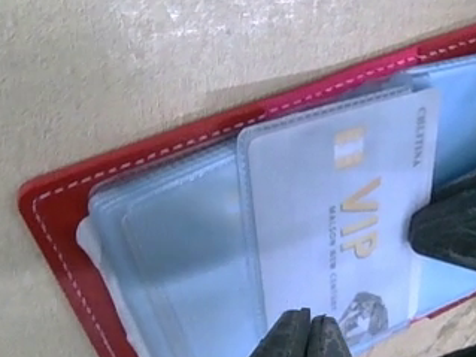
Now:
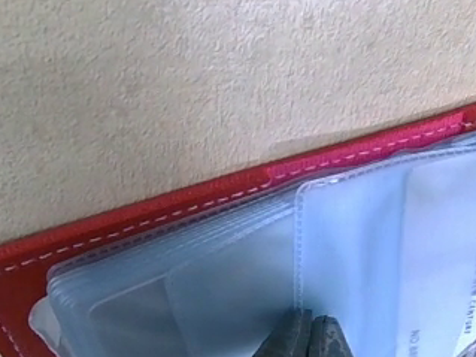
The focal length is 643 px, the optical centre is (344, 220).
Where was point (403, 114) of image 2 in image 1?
[367, 51]
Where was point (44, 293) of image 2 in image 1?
[86, 212]
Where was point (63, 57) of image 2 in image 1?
[92, 8]
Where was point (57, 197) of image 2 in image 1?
[92, 131]
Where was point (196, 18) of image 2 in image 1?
out of view
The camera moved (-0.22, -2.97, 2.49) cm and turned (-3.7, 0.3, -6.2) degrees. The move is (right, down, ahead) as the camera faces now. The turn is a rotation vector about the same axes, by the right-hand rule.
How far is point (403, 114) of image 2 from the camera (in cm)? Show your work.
Same point in image 1: (367, 51)
Lens distortion: small
Corrected for the turn = (367, 51) rotated by (3.7, -0.3, 6.2) degrees = (385, 9)
Disparity in y = 9 - 114 = -105 px
Pixels from centre = 9 - 220 = -211 px
Depth = (focal length × move down - pixels from centre × move ahead) / disparity = (643 × (-2.97) - (-211) × 2.49) / (-105) = (-1909.71 - (-525.39)) / (-105) = -1384.32 / (-105) = 13.2 cm
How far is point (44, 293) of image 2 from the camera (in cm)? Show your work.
Same point in image 1: (86, 212)
Lens distortion: small
Corrected for the turn = (86, 212) rotated by (3.7, -0.3, 6.2) degrees = (86, 142)
Disparity in y = 142 - 293 = -151 px
Pixels from centre = 142 - 220 = -78 px
Depth = (focal length × move down - pixels from centre × move ahead) / disparity = (643 × (-2.97) - (-78) × 2.49) / (-151) = (-1909.71 - (-194.22)) / (-151) = -1715.49 / (-151) = 11.4 cm
